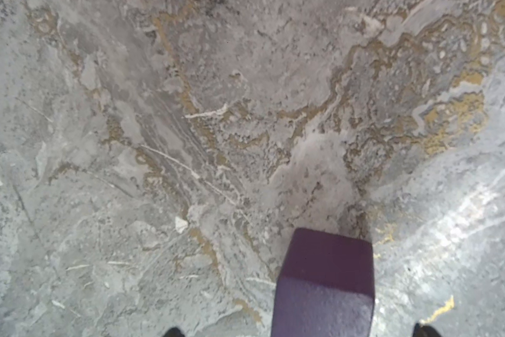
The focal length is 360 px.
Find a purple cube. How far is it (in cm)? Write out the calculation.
Position in the image: (321, 299)
Edges: (274, 294), (373, 313)
Size in pixels = sqrt((373 - 274)^2 + (313 - 294)^2) = 101 px
Actual size ≈ 3.0 cm
Depth = focal length * actual size / size in pixels = 360 * 3.0 / 101 = 10.7 cm
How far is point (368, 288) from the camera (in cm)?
10.9
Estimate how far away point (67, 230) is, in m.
0.157
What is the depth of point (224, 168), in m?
0.137
